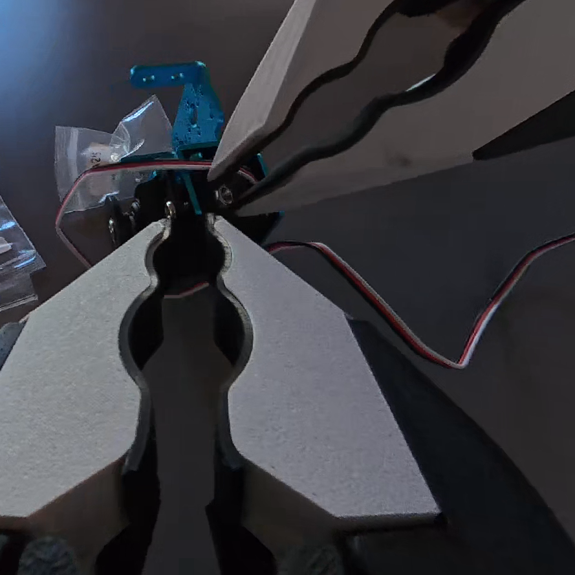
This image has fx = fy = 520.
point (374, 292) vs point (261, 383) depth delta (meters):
0.109
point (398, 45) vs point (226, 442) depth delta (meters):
0.206
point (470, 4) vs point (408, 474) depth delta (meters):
0.108
